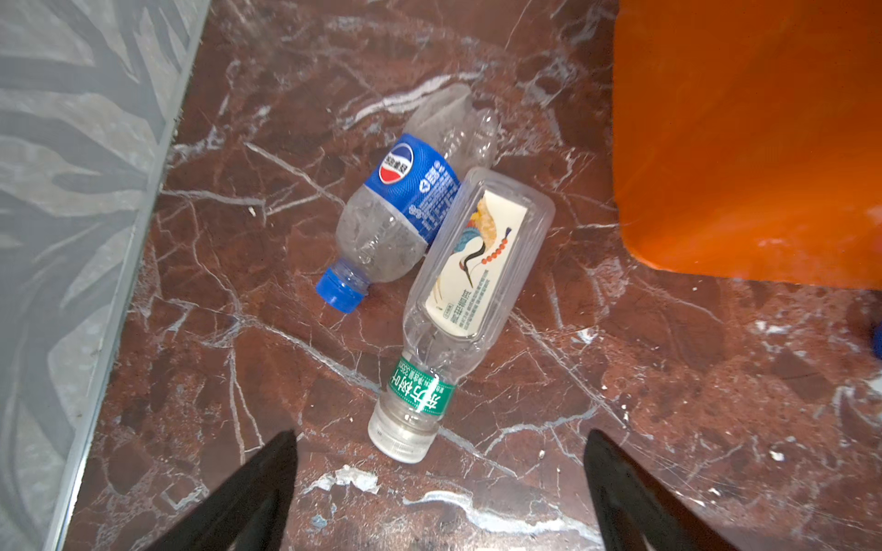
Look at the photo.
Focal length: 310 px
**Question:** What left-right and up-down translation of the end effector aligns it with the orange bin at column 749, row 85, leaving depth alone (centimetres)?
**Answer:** Right by 11 cm, up by 9 cm

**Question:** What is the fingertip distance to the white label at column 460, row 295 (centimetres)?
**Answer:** 9 cm

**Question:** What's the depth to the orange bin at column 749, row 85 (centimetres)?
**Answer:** 11 cm

